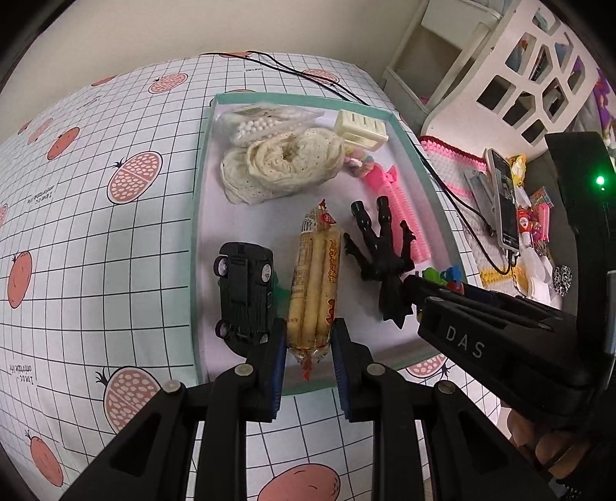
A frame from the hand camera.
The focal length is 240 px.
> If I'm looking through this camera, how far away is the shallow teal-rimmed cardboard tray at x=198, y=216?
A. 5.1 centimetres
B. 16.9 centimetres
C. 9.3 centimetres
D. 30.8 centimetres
B
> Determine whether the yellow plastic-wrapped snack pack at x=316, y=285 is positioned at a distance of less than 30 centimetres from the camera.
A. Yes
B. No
A
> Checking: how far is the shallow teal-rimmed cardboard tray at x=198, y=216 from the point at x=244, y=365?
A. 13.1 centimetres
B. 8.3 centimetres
A
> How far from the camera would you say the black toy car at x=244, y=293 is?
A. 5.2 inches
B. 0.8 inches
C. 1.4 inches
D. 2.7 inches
A
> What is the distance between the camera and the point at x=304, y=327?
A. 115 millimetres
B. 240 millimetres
A
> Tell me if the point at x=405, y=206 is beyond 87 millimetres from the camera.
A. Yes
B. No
A
